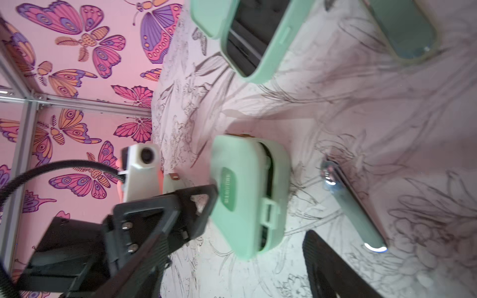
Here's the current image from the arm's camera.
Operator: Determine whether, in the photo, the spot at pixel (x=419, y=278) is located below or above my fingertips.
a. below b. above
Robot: a.
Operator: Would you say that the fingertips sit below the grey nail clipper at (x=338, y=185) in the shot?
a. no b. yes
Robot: b.
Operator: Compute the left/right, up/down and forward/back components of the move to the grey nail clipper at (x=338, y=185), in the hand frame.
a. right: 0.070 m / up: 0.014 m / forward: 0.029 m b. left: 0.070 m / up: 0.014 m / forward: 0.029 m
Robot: a.
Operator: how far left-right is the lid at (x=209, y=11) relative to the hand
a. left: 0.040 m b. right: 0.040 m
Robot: a.
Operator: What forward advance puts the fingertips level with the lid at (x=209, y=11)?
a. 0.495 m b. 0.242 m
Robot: b.
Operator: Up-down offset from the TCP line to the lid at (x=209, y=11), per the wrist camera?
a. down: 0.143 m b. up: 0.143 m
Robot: b.
